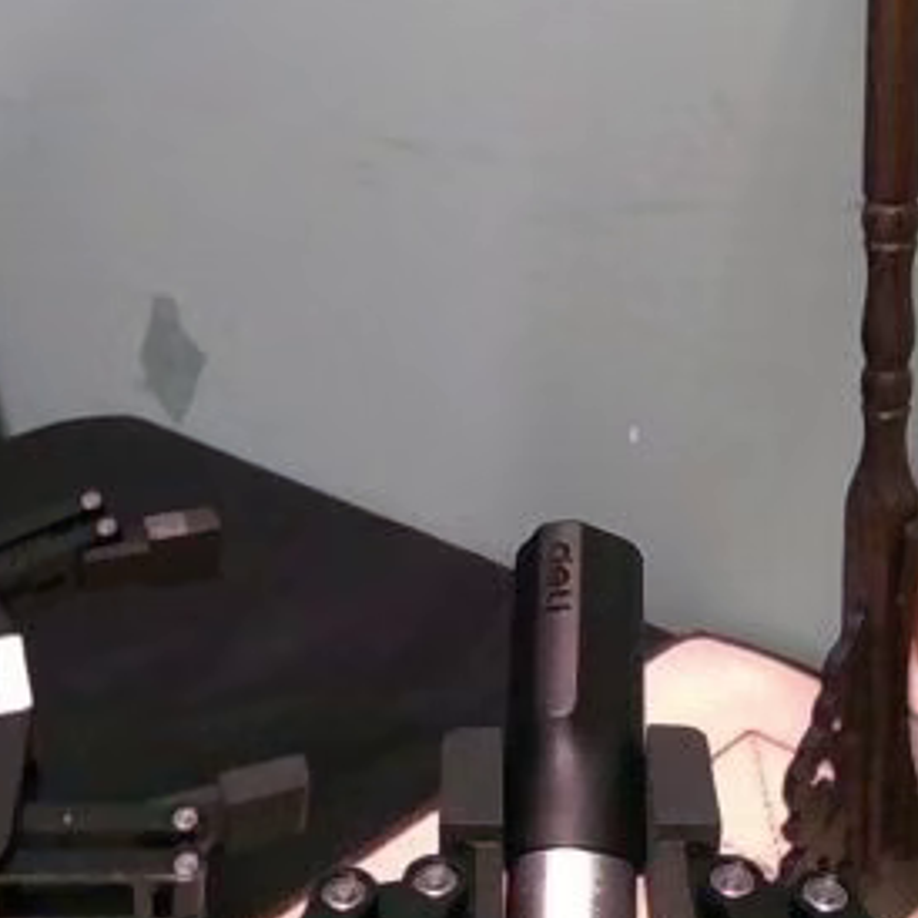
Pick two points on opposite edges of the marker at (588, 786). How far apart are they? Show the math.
Real size ~ 1.7 cm
Edges: (503, 785), (644, 787)
Apparent size = sqrt((644 - 503)**2 + (787 - 785)**2) = 141 px
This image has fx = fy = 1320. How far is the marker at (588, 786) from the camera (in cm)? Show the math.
Depth = focal length * real size / apparent size = 1320 * 1.7 / 141 = 15.9 cm
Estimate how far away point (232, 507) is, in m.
0.67
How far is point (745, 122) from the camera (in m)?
0.44
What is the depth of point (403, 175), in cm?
57.0
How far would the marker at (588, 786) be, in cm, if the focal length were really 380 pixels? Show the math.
Depth = focal length * real size / apparent size = 380 * 1.7 / 141 = 4.6 cm
